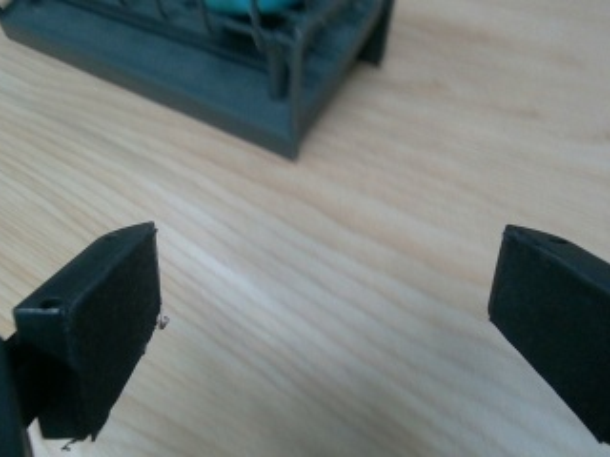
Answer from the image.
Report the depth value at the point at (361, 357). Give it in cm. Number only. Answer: 13.6
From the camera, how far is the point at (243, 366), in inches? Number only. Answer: 5.2
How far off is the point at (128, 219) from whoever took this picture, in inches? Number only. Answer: 6.6
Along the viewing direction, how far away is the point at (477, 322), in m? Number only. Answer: 0.144
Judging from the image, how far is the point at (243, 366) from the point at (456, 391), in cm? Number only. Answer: 6.7
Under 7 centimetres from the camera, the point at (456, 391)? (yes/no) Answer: No.
